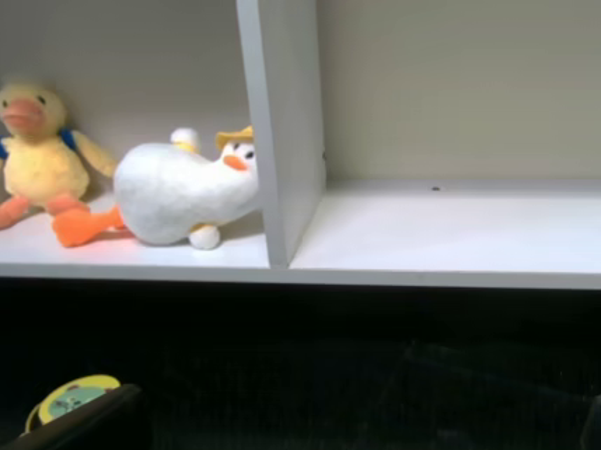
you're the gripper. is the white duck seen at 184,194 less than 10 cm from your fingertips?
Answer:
No.
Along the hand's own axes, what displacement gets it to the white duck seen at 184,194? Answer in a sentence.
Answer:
Using the gripper's own axes, the move from the fingertips to the white duck seen at 184,194 is 13.8 cm left, 4.4 cm down and 24.0 cm forward.
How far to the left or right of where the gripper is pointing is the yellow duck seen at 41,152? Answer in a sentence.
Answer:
The lateral move that lines the hand up with the yellow duck seen at 41,152 is 29.4 cm left.
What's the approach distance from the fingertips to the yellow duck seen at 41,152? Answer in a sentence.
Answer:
Looking down the gripper's axis, the fingertips are behind the yellow duck seen at 41,152 by 31.8 cm.
